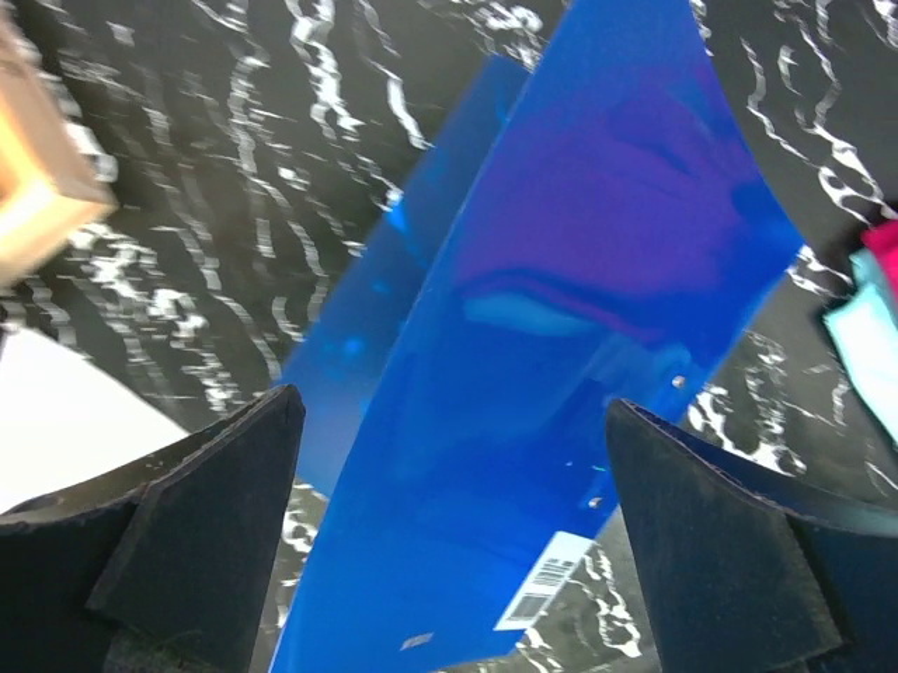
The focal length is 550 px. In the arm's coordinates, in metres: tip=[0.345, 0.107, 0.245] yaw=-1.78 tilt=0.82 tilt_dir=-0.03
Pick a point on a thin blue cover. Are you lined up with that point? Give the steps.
Thin blue cover: at (338, 365)
Where the gripper would land, going straight down: (518, 347)
Offset right in the image ≈ -0.128 m
Offset up in the image ≈ -0.013 m
Image right, in the arm's axes = (cos(yaw), sin(yaw)) = (cos(-1.78), sin(-1.78)) = (-0.208, -0.978)
Image up, in the arm's axes = (-sin(yaw), cos(yaw)) = (0.978, -0.208)
Move = offset right * image right + offset up * image up = -0.128 * (-0.208, -0.978) + (-0.013) * (0.978, -0.208) = (0.014, 0.128) m
Goal = tip + move = (0.345, 0.107) + (0.014, 0.128) = (0.359, 0.235) m
Length of the move = sqrt(0.014^2 + 0.128^2) = 0.129 m
Lined up (within 0.02 m)? 0.129 >= 0.02, so no
